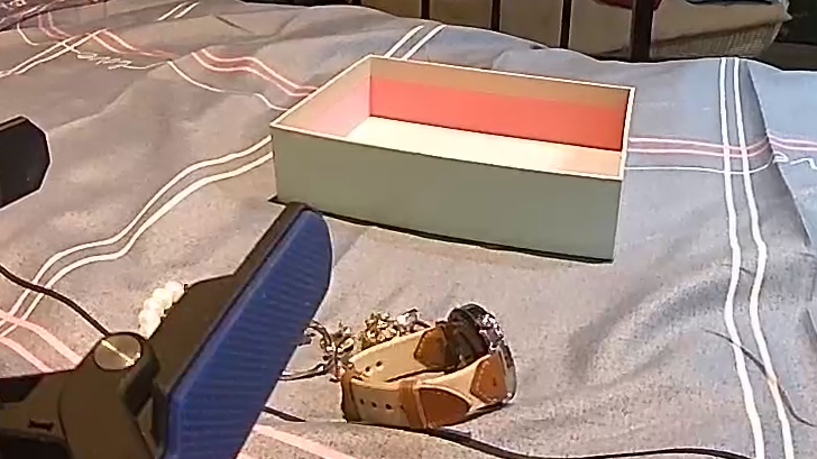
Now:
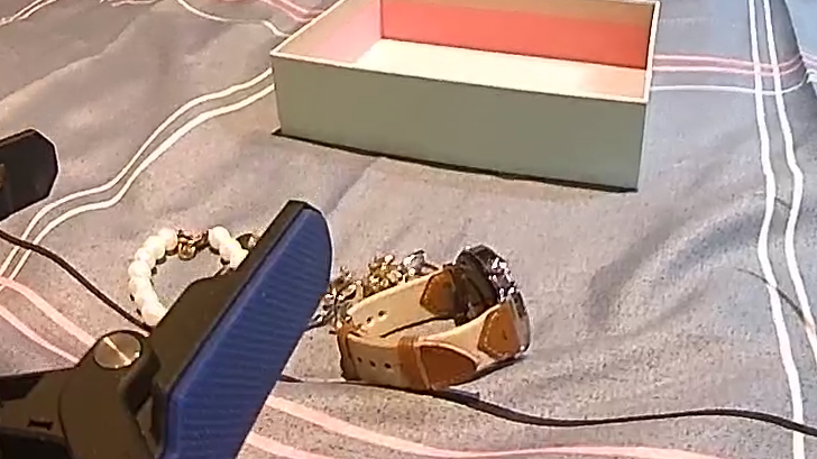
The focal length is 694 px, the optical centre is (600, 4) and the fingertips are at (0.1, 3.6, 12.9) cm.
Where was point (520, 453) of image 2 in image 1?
out of view
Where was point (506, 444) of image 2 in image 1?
out of view
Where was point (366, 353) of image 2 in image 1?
[368, 395]
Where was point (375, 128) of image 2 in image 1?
[367, 199]
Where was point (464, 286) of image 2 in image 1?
[455, 340]
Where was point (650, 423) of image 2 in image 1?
out of view
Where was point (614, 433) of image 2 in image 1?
out of view
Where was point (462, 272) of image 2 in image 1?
[454, 327]
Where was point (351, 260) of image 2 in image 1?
[348, 317]
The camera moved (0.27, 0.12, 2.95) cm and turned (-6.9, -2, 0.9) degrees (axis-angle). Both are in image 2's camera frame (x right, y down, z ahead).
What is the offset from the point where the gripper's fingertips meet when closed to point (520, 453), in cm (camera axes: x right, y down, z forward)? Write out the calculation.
Same point in image 1: out of view, so can't triangulate
Depth: about 15.7 cm
Right of the camera: about -2.2 cm
Down from the camera: about 12.1 cm
Offset = (right, down, depth) - fingertips = (-2.2, 12.1, 15.7) - (0.1, 3.6, 12.9) = (-2.3, 8.5, 2.8) cm
Between the fingers? no
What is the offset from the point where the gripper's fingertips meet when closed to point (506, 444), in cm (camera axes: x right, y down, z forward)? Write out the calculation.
Same point in image 1: out of view, so can't triangulate
Depth: about 16.4 cm
Right of the camera: about -2.6 cm
Down from the camera: about 12.3 cm
Offset = (right, down, depth) - fingertips = (-2.6, 12.3, 16.4) - (0.1, 3.6, 12.9) = (-2.7, 8.7, 3.5) cm
Between the fingers? no
